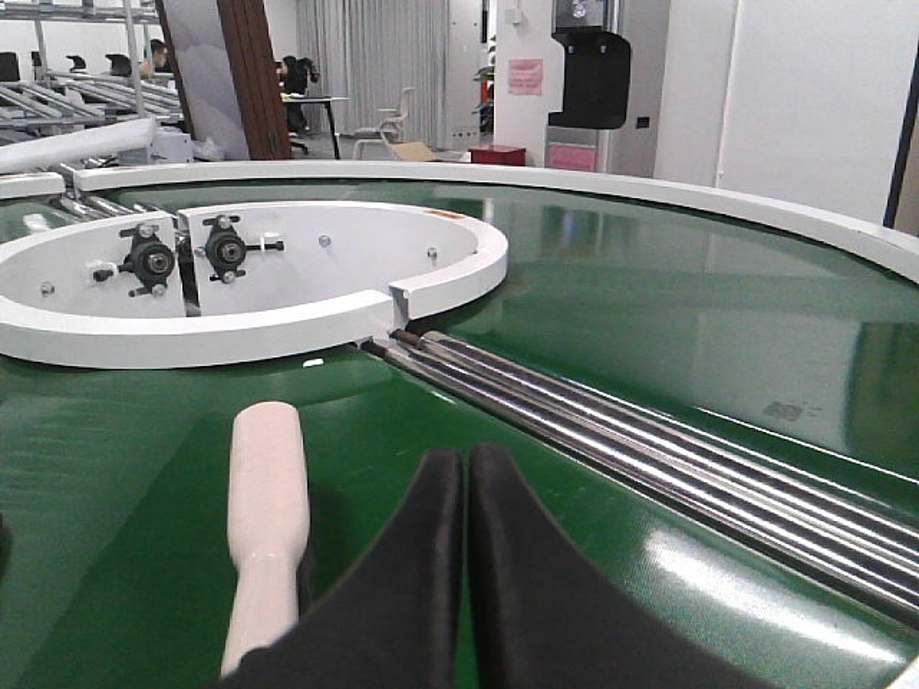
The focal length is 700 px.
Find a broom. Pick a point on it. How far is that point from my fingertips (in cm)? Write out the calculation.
Where the fingertips would meet: pixel (461, 495), depth ≈ 12.0 cm
Broom: pixel (266, 487), depth ≈ 35.3 cm
Ahead = object depth − fingertip depth = 35.3 − 12.0 = 23.3 cm
Right of the fingertips ≈ -9.7 cm
Down from the fingertips ≈ 5.4 cm
Straight-line distance = √(ahead² + right² + down²) = √(23.3² + (-9.7)² + 5.4²) = 25.8 cm
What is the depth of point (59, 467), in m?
0.475
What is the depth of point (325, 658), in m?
0.061
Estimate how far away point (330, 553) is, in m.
0.393
